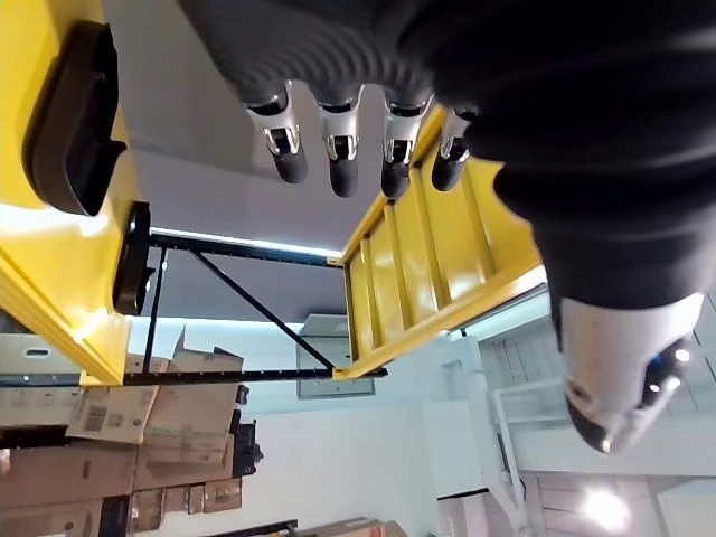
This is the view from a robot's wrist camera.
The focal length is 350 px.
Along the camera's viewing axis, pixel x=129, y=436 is 1.136 m out.
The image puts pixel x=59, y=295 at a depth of 0.447 m.
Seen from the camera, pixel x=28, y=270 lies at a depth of 0.370 m.
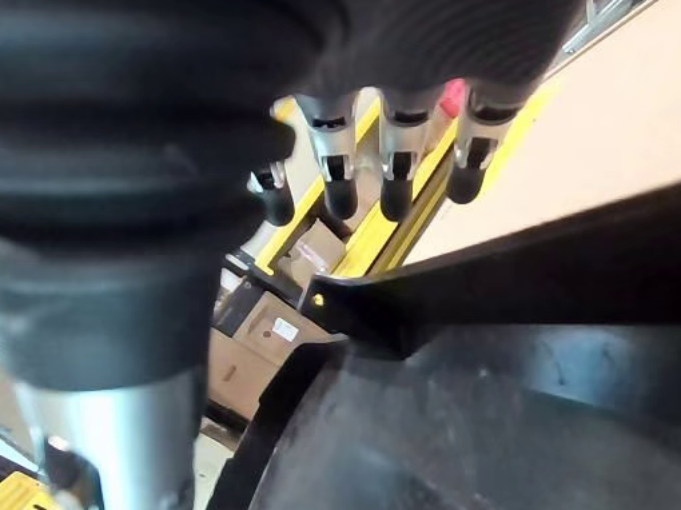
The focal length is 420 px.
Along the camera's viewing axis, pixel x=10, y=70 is 0.048 m out.
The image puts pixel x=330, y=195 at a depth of 0.158 m.
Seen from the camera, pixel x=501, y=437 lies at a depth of 0.103 m.
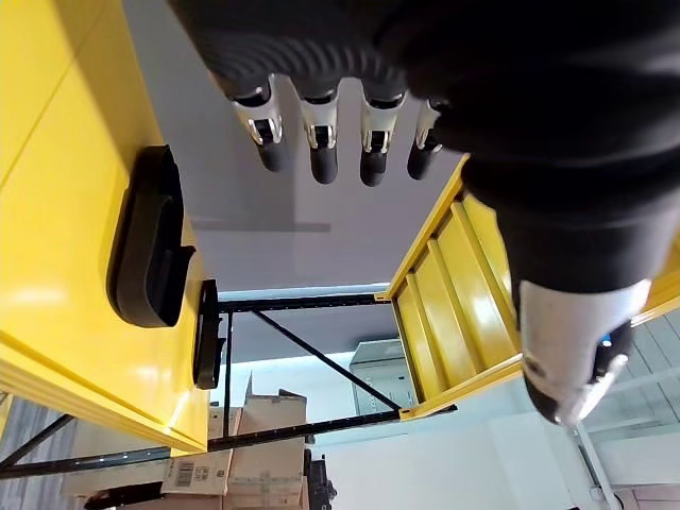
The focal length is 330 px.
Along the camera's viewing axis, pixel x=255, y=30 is 0.067 m out.
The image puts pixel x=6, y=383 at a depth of 0.238 m.
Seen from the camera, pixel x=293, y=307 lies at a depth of 0.990 m.
